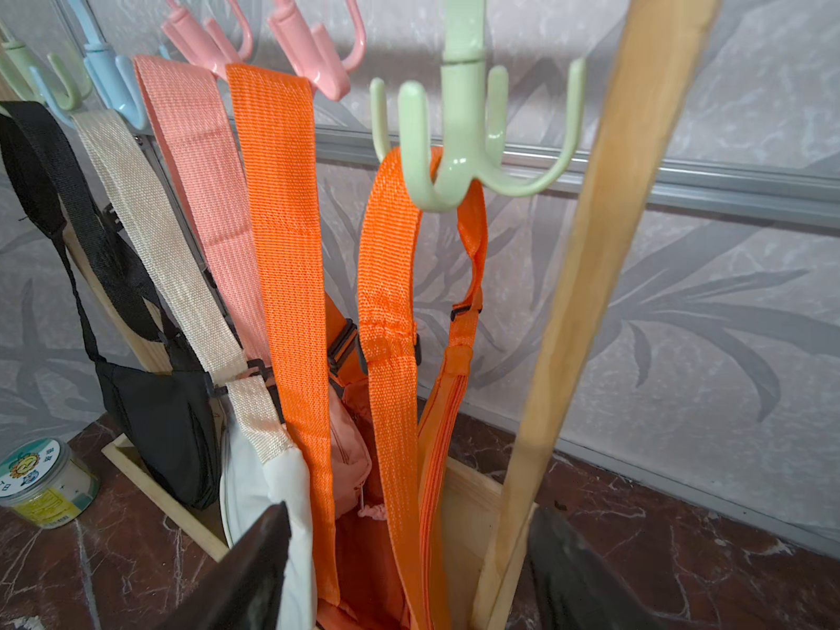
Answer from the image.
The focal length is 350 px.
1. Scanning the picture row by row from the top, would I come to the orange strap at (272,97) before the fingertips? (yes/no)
Yes
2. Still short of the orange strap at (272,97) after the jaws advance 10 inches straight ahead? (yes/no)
No
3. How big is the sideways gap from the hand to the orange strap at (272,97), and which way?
Left 2.6 inches
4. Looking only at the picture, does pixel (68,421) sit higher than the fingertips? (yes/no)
Yes
